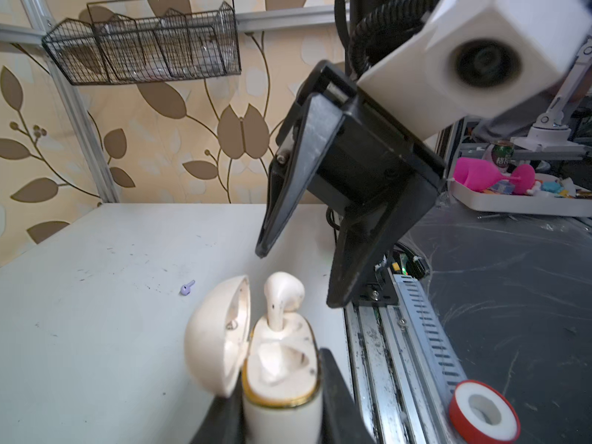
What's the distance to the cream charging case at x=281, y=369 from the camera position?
Approximately 2.8 in.
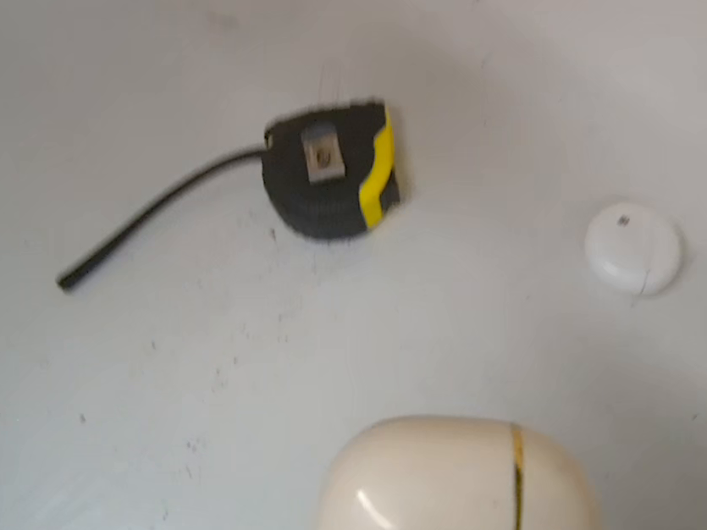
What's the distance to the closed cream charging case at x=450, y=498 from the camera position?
Approximately 3.1 in.
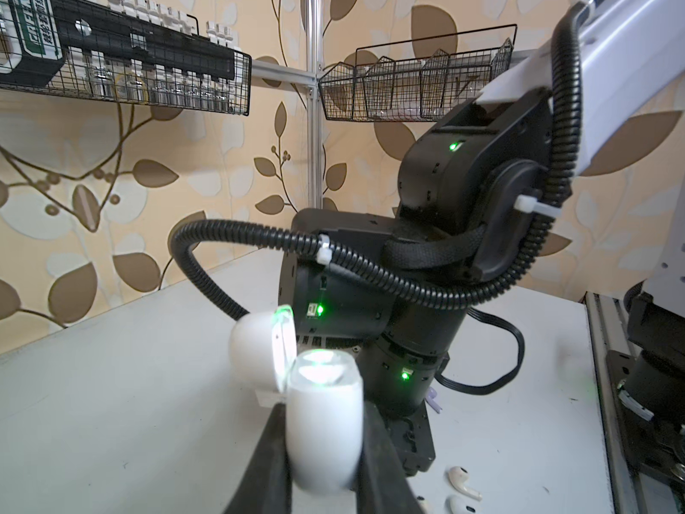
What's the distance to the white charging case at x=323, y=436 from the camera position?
Approximately 2.6 in.
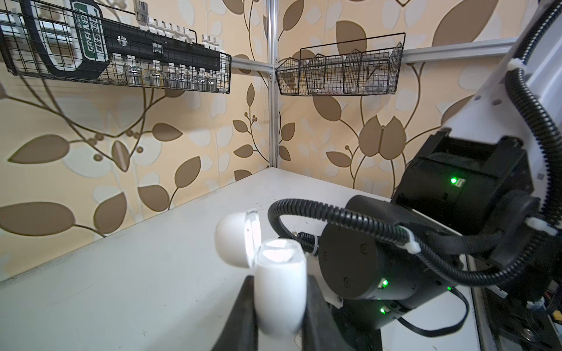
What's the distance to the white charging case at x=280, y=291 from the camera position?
Approximately 2.7 in.
